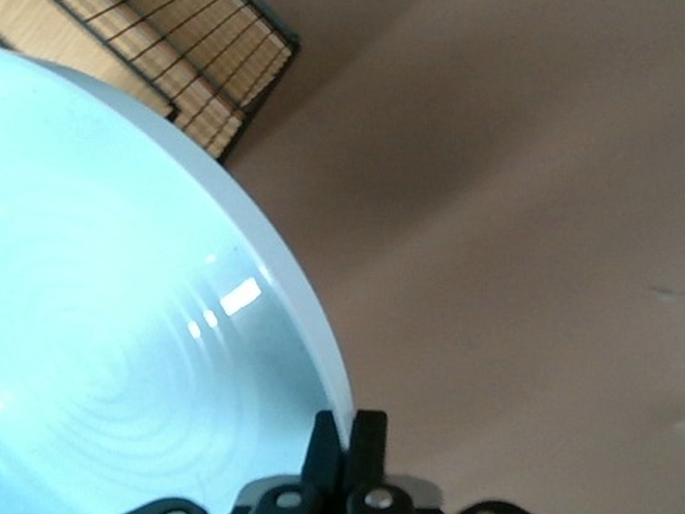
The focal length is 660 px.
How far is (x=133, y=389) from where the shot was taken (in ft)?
0.692

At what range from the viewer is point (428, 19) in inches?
18.17

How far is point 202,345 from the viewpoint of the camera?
0.190 meters

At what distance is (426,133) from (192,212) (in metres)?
0.370

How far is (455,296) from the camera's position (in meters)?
0.591

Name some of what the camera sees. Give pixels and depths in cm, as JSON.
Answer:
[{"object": "plate", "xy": [55, 331], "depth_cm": 21.1}]

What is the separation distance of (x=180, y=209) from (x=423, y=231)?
408mm

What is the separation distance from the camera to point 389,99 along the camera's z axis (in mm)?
498

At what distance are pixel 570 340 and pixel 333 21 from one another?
1.168ft

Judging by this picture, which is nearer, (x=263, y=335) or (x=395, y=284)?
(x=263, y=335)

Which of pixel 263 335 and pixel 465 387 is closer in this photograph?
pixel 263 335

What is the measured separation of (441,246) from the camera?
0.565 meters

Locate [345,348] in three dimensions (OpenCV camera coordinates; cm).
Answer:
(0.4, 8.7, 63.9)

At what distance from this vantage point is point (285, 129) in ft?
1.717

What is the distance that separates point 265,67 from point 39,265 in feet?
0.878

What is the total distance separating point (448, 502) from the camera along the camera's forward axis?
2.448ft

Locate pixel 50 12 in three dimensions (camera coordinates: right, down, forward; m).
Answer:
(-0.150, -0.126, 0.341)
